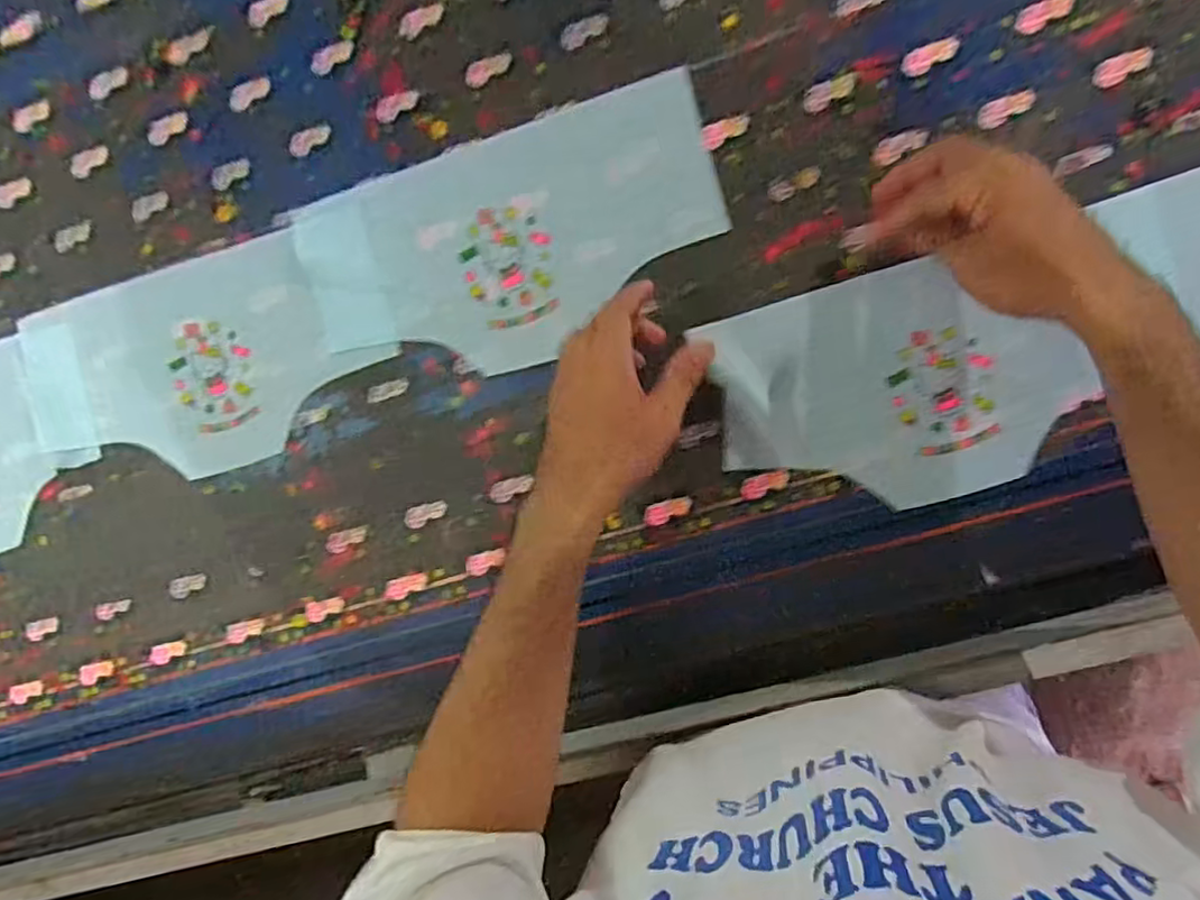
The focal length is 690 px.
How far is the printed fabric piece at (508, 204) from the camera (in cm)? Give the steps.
Opposite edges: (321, 324), (715, 175)
Physical size: about 31.8 cm
Size in pixels = sqrt((715 - 321)^2 + (324 - 175)^2) = 421 px
Distance from the camera = focal length * physical size / size in pixels = 690 * 31.8 / 421 = 52.1 cm
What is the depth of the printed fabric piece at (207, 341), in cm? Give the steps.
Opposite edges: (55, 460), (393, 345)
Physical size: about 29.4 cm
Size in pixels = sqrt((393 - 55)^2 + (460 - 345)^2) = 357 px
Distance from the camera = focal length * physical size / size in pixels = 690 * 29.4 / 357 = 56.8 cm
